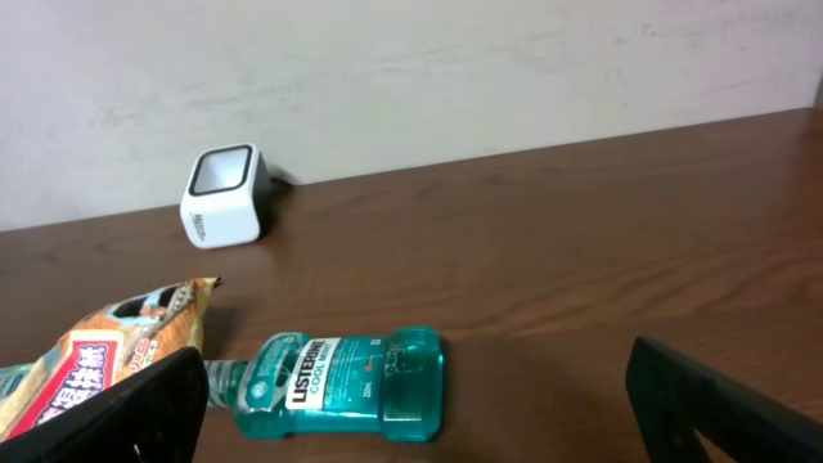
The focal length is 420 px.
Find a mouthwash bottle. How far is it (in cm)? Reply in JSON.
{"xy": [358, 383], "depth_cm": 25.1}
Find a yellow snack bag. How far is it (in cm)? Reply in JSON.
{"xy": [126, 335], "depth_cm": 29.6}
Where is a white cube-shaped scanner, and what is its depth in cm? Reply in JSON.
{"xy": [224, 205], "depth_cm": 46.8}
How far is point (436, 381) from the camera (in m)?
0.250
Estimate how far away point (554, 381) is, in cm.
27.2
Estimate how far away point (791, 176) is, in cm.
42.9
